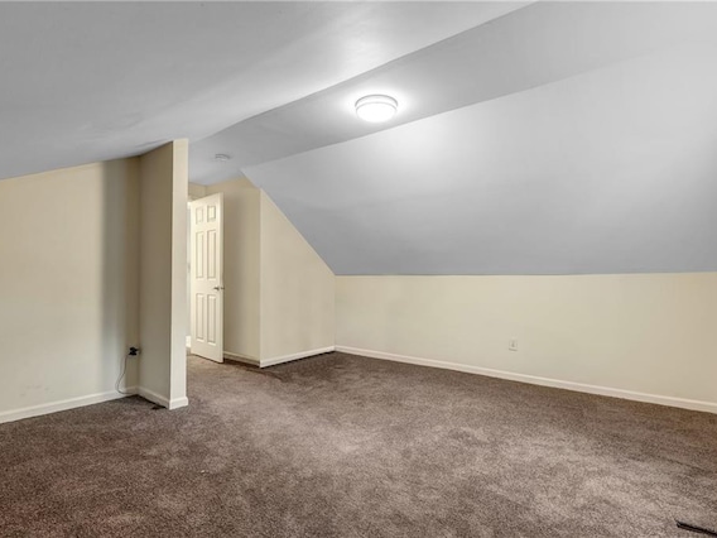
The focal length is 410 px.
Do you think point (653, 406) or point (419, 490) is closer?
point (419, 490)

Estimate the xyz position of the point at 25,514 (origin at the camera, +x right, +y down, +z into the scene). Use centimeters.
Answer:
(-145, 107, 175)

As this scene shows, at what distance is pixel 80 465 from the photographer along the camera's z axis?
2.19m

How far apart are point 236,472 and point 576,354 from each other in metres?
3.15

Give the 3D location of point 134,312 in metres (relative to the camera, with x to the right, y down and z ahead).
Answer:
(-1.92, 0.37, 3.47)

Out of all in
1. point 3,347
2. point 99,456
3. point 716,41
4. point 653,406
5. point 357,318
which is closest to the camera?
point 716,41

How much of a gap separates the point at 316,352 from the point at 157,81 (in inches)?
158

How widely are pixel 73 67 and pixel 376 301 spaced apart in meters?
4.14

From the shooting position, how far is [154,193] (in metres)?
3.33

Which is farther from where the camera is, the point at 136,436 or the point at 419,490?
the point at 136,436

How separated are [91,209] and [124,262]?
0.49 m

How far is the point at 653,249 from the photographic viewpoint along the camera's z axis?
330 centimetres

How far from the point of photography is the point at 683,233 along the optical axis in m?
3.08

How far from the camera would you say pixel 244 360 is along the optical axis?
472 centimetres

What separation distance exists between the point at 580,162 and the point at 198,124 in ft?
8.44

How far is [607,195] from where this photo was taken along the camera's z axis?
9.85 ft

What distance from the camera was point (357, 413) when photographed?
311cm

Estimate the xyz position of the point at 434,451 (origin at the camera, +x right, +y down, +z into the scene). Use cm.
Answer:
(45, 109, 247)

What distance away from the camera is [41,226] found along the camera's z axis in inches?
117

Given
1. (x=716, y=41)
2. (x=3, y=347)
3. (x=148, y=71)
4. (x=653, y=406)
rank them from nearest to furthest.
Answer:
(x=148, y=71), (x=716, y=41), (x=3, y=347), (x=653, y=406)

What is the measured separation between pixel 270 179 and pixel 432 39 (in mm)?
2764

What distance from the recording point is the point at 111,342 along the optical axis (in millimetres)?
3346
